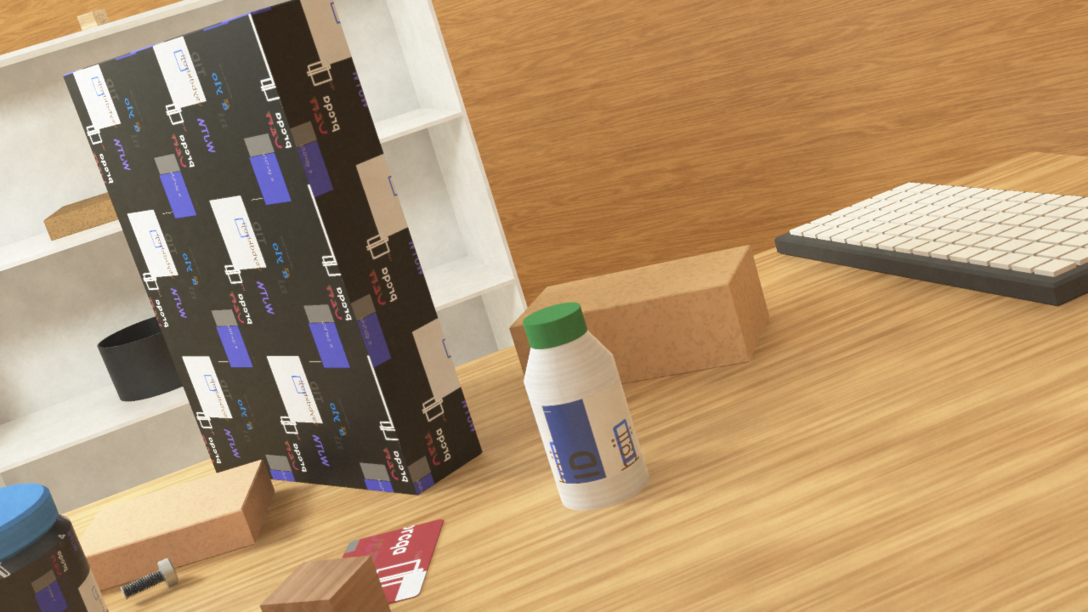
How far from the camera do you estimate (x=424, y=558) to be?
0.679m

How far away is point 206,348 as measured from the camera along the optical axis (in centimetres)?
86.4

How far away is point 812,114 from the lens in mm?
3461

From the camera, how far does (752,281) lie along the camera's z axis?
0.864 meters

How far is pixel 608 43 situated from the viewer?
363.8 cm

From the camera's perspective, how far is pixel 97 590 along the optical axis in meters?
0.640

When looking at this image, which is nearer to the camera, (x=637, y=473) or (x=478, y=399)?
(x=637, y=473)

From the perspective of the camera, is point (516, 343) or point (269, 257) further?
point (516, 343)

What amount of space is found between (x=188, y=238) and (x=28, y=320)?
5.259 ft

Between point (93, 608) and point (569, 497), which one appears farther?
point (569, 497)

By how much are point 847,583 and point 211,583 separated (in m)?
0.362

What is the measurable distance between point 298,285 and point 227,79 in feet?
0.394

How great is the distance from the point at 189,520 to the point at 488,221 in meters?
1.495

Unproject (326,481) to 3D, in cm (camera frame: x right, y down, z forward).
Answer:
(-13.3, 10.7, 82.8)

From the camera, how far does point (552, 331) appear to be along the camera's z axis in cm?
66.2

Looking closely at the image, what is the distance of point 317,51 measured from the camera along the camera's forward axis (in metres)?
0.728

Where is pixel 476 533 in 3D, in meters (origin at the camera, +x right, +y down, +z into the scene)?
(-0.035, 0.116, 0.693)
